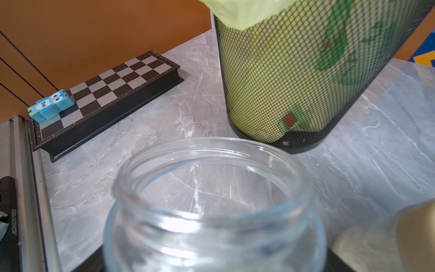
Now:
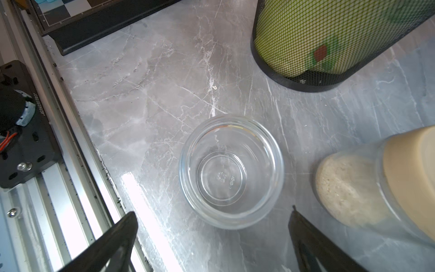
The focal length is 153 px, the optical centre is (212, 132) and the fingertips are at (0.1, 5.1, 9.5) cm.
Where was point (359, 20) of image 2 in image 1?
[311, 88]
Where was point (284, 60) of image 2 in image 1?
[259, 130]
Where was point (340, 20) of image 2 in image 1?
[293, 90]
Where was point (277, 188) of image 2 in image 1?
out of view
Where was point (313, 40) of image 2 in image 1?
[278, 111]
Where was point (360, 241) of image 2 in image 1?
out of view
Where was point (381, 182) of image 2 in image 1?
out of view
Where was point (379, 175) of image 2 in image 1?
out of view
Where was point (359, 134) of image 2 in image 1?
[369, 193]
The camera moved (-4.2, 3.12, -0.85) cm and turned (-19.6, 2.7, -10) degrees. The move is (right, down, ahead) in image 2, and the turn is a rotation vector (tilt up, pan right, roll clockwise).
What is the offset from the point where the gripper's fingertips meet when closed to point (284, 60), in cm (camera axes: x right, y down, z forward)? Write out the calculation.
Same point in image 1: (259, 130)
Lens distortion: small
Without the rotation = (259, 130) rotated by (19.6, -2.7, 10) degrees = (258, 84)
Parallax in x = 258 − 284 = -26 px
Pixels from centre = 258 − 212 = 46 px
Depth = (focal length × move right − pixels from centre × move ahead) ÷ parallax = (153 × (-4.2) − 46 × (-0.85)) ÷ (-26) = (-642.6 − (-39.1)) ÷ (-26) = -603.5 ÷ (-26) = 23.2 cm
Right of the camera ≈ 11.0 cm
Down from the camera ≈ -10.3 cm
From the fingertips = (right, down, depth) − fingertips = (11.0, -10.3, 23.2) − (0.1, 5.1, 9.5) = (10.9, -15.4, 13.7) cm
Is that point where the fingertips would close? no
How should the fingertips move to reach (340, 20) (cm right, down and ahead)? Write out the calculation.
Same point in image 1: (293, 90)
Lens distortion: small
Without the rotation = (293, 90) rotated by (19.6, -2.7, 10) degrees = (307, 45)
Parallax in x = 307 − 340 = -33 px
Pixels from centre = 307 − 212 = 95 px
Depth = (focal length × move right − pixels from centre × move ahead) ÷ parallax = (153 × (-4.2) − 95 × (-0.85)) ÷ (-33) = (-642.6 − (-80.75)) ÷ (-33) = -561.85 ÷ (-33) = 17.0 cm
Right of the camera ≈ 14.3 cm
Down from the camera ≈ -11.7 cm
From the fingertips = (right, down, depth) − fingertips = (14.3, -11.7, 17.0) − (0.1, 5.1, 9.5) = (14.2, -16.8, 7.5) cm
Is that point where the fingertips would close? no
